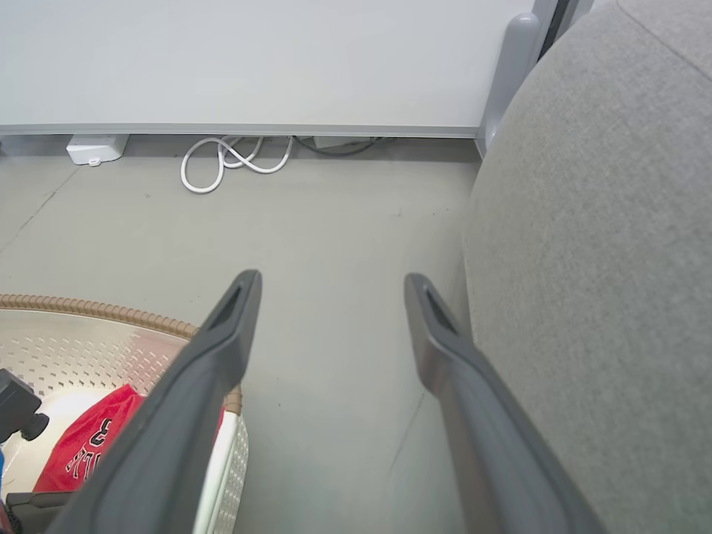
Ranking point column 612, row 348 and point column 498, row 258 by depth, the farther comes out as point column 498, row 258.
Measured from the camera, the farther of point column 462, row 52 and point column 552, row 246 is point column 462, row 52.
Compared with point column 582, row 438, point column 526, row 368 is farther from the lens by 55 mm.
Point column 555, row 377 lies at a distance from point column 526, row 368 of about 30 mm.
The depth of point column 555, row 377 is 172 mm.
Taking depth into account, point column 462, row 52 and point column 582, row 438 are 511 mm apart.
